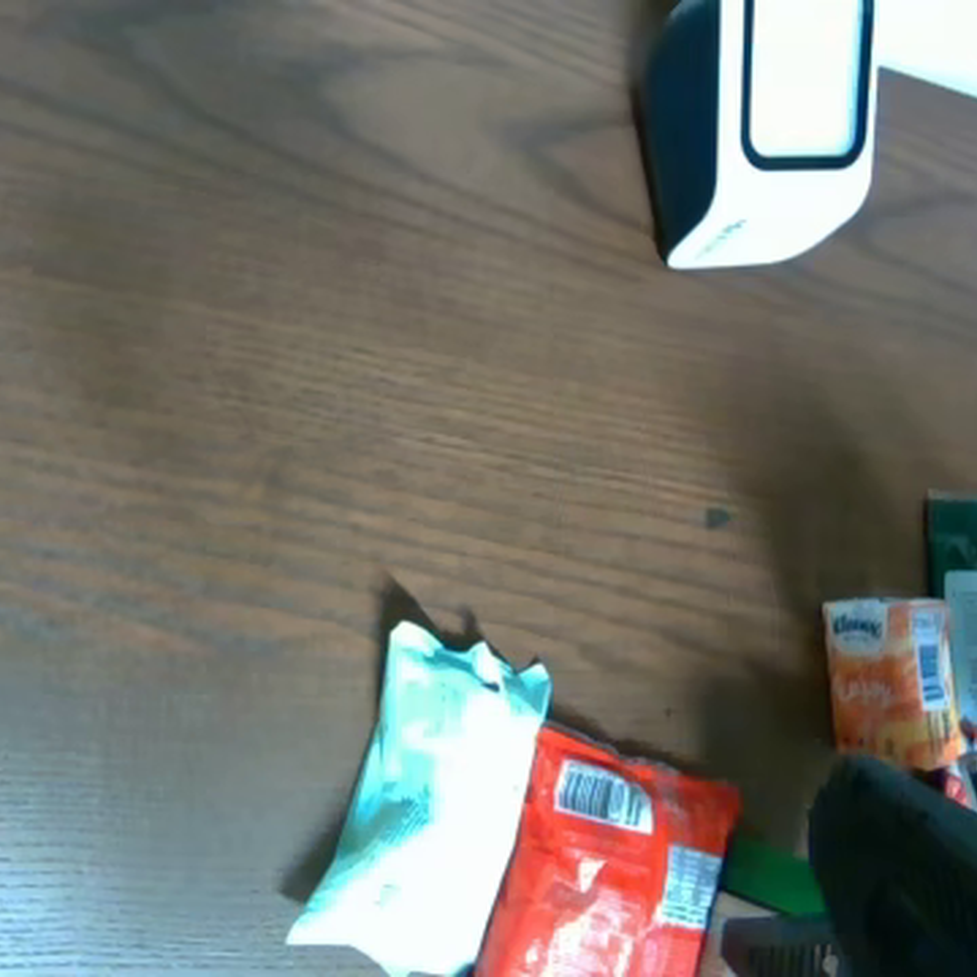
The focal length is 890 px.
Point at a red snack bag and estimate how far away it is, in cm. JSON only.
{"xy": [625, 826], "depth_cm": 36.3}
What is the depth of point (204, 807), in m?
0.34
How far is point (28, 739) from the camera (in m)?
0.33
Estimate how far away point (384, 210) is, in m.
0.40
